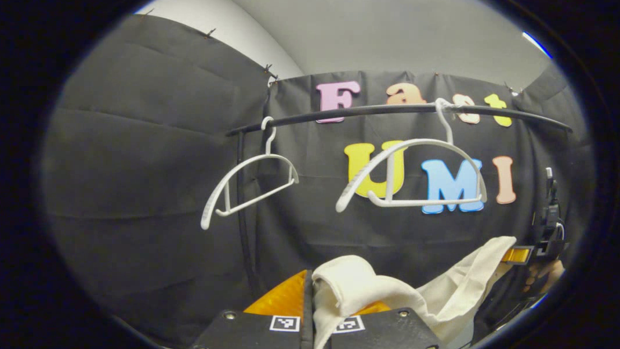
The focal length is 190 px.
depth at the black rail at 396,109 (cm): 29
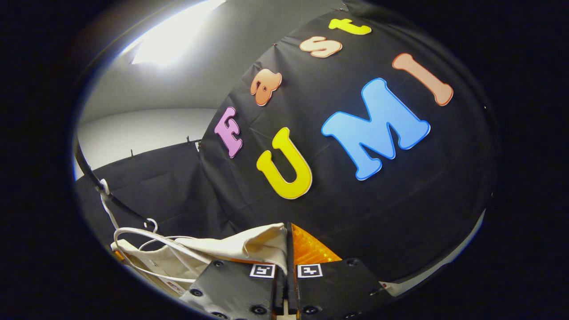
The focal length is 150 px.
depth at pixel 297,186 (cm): 60
